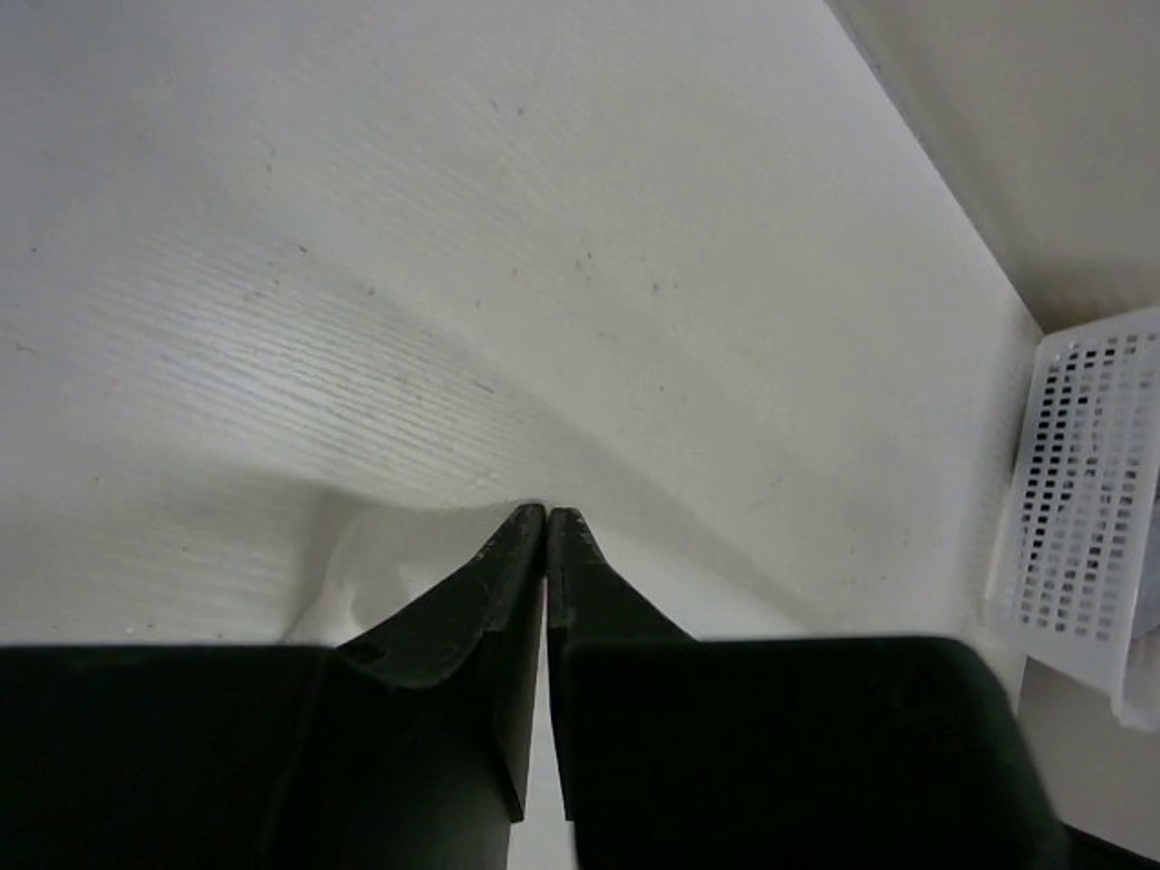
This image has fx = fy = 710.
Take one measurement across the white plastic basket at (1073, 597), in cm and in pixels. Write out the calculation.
Real size ≈ 29.3 cm
Opposite edges: (1073, 328), (1073, 676)
Size in pixels = 676 - 328 = 348 px
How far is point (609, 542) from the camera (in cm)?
29.9
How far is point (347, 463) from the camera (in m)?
0.220
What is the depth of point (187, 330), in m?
0.188
